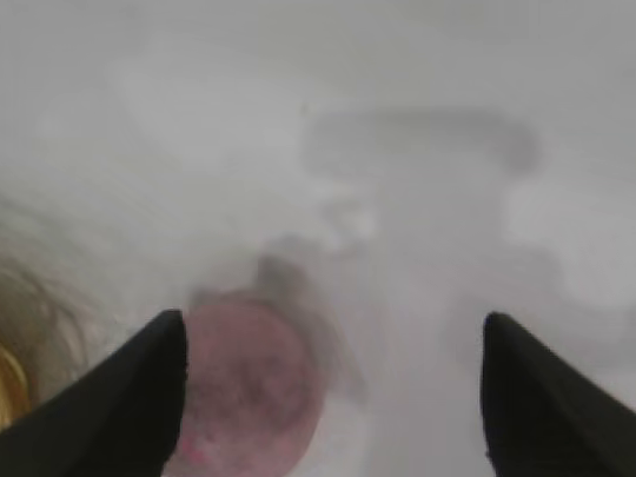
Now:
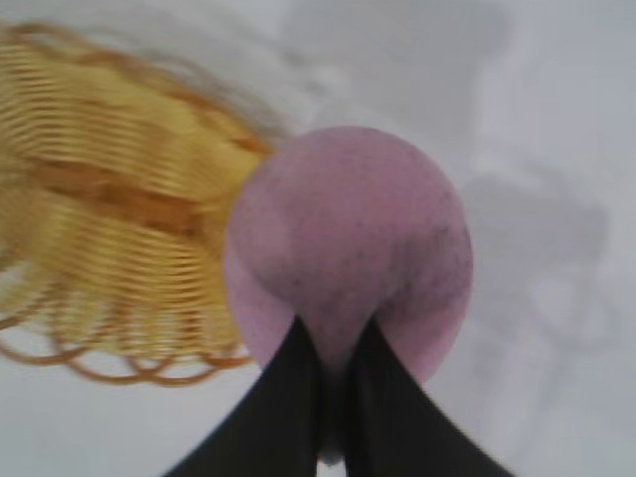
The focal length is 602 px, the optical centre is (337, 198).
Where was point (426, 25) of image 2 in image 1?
[163, 195]
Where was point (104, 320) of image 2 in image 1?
out of view
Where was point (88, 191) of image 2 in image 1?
out of view
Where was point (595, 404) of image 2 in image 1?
out of view
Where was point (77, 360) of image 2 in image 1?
out of view
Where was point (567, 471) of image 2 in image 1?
out of view
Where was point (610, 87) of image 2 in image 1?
[343, 236]
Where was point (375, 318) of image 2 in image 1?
moved
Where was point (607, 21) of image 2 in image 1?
[328, 174]
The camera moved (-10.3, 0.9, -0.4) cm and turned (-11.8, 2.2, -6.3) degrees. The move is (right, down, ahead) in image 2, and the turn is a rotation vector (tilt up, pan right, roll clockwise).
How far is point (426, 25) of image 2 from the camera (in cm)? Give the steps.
Same point in image 1: (163, 195)
Lens distortion: small
With the camera's turn undone = (163, 195) rotated by (11.8, -2.2, 6.3) degrees = (141, 47)
Parallax in x = 141 − 426 = -285 px
Pixels from centre = 141 − 337 = -196 px
Depth = (focal length × move right − pixels from centre × move ahead) / parallax = (602 × (-10.3) − (-196) × (-0.4)) / (-285) = (-6200.6 − 78.4) / (-285) = -6279 / (-285) = 22.0 cm
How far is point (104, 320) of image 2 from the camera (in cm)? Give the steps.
Same point in image 1: out of view, so can't triangulate
Depth ≈ 23.6 cm
